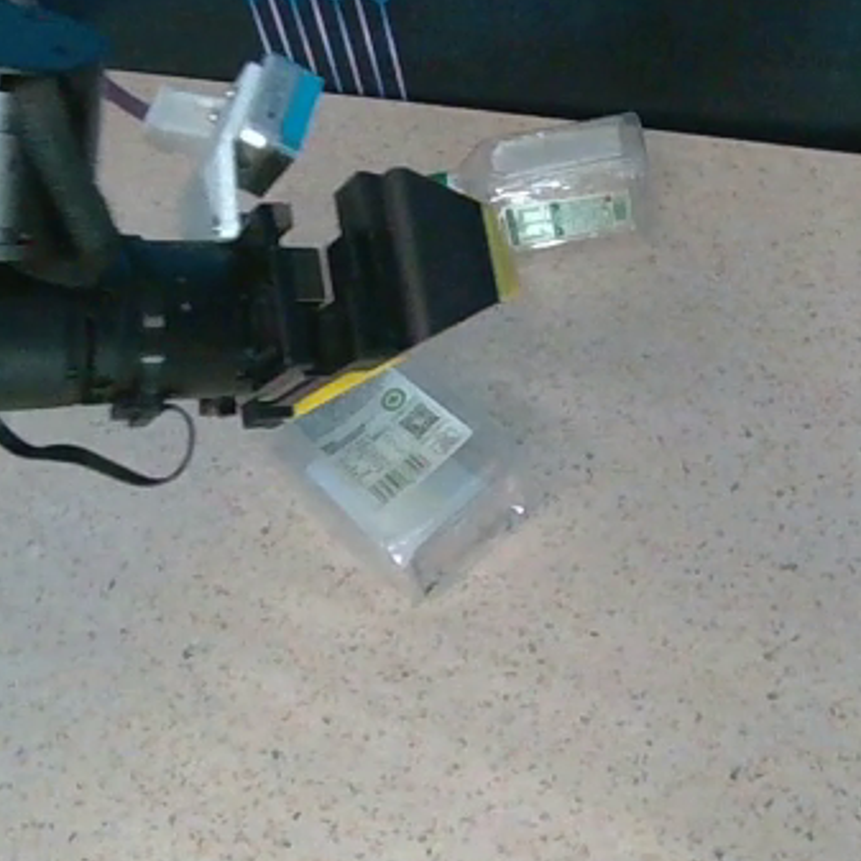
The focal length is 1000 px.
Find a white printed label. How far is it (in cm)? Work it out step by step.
Location: (402, 433)
Opposite edges: (349, 479), (435, 403)
Apparent span = √((435 − 349)² + (479 − 403)²) = 115 px
Actual span ≈ 5.5 cm
Distance from the camera = focal length × actual span / apparent span = 1000 × 5.5 / 115 = 47.8 cm
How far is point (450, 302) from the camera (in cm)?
32.6
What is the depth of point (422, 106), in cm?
72.3
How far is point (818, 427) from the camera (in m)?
0.488
